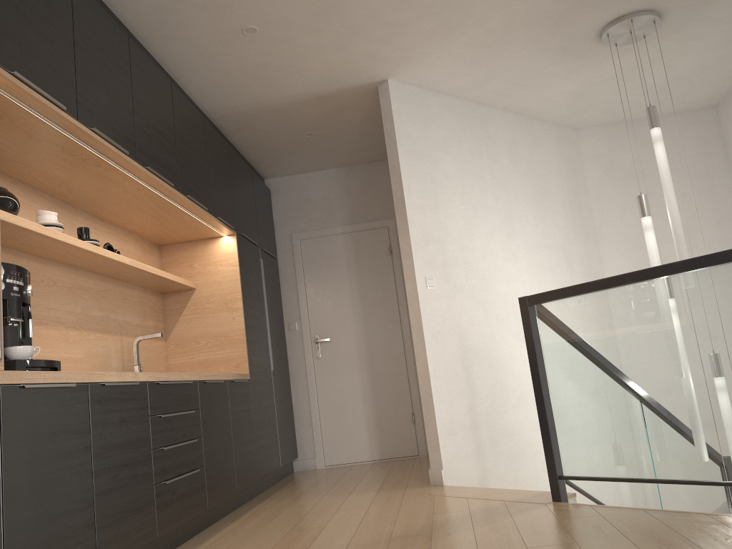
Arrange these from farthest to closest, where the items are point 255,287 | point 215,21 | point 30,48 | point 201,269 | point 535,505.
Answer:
point 255,287, point 201,269, point 215,21, point 535,505, point 30,48

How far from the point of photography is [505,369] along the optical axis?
4.46 meters

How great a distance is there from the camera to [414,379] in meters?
5.57

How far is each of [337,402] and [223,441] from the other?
75.4 inches

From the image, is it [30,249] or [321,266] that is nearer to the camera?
[30,249]

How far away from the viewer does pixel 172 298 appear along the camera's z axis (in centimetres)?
467

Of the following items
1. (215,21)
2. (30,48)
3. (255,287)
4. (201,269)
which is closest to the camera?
(30,48)

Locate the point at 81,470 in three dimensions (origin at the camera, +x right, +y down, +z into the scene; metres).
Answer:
(-1.04, 0.72, 2.33)

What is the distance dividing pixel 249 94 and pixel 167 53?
2.36 ft

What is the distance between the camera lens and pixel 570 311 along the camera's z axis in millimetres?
3024

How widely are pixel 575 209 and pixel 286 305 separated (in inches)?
106

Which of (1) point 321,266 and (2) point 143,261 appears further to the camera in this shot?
(1) point 321,266

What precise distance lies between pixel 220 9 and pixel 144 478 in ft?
7.79

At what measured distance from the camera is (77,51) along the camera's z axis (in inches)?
108

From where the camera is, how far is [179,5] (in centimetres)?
327

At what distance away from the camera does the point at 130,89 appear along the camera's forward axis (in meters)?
3.22

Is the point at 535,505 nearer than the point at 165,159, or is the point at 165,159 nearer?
the point at 535,505

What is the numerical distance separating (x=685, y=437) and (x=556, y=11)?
2.53 m

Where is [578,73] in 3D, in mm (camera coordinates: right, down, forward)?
(1555, -1471, 4635)

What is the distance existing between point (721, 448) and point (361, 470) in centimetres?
308

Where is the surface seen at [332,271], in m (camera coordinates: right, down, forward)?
(-0.31, -0.03, 5.82)

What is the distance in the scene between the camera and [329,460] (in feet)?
18.2

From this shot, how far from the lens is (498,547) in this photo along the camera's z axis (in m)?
2.40
